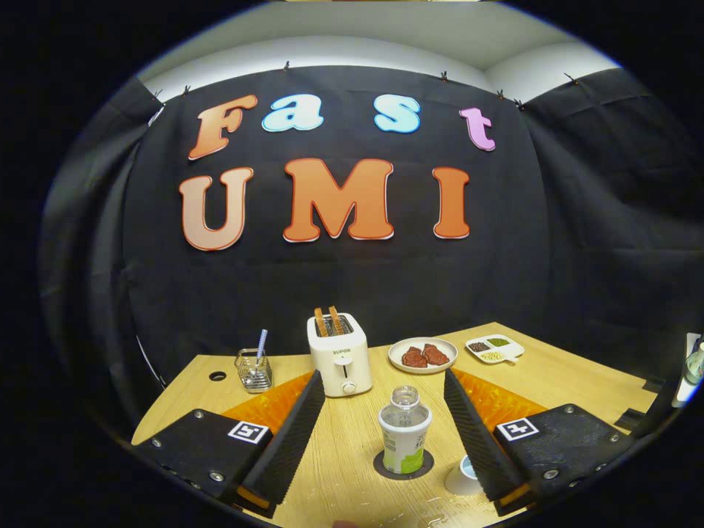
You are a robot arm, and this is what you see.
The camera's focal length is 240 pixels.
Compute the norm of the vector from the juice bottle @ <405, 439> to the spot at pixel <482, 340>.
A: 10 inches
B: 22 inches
B: 22 inches
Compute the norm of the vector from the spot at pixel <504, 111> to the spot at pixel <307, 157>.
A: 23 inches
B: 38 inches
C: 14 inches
B: 38 inches
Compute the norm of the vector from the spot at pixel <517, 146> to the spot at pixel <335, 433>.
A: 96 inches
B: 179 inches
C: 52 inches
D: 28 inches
C: 52 inches
